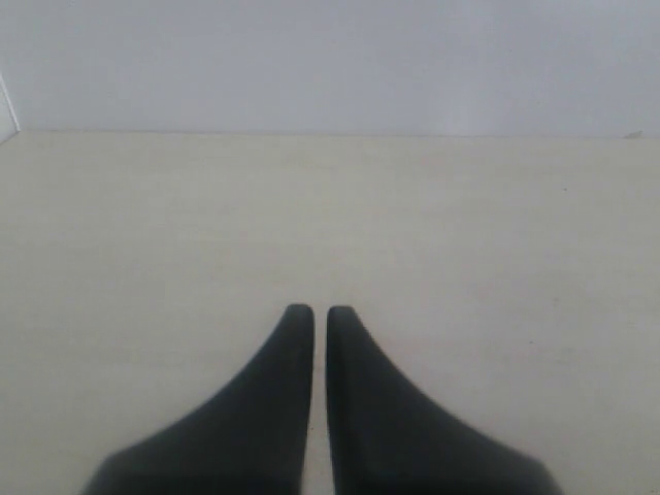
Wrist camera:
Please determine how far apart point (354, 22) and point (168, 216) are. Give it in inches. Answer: Around 11.5 inches, point to point.
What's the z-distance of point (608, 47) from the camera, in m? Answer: The depth is 0.571 metres.
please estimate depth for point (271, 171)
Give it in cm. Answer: 58.0 centimetres, roughly.
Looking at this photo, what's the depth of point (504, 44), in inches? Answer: About 22.6 inches from the camera.
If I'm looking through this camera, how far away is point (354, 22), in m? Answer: 0.564 metres or so.
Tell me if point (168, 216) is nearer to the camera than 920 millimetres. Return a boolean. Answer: True
